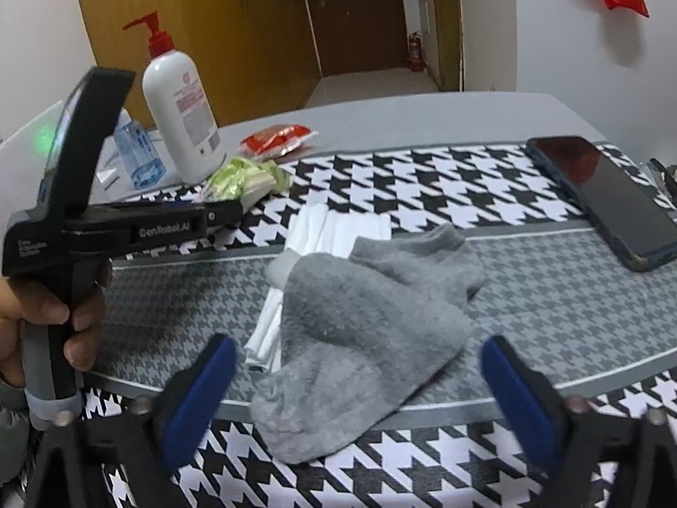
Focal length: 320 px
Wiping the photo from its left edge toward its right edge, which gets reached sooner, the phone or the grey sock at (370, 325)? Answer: the grey sock
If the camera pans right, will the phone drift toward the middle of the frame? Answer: yes
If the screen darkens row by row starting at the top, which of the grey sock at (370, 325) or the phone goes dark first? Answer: the phone
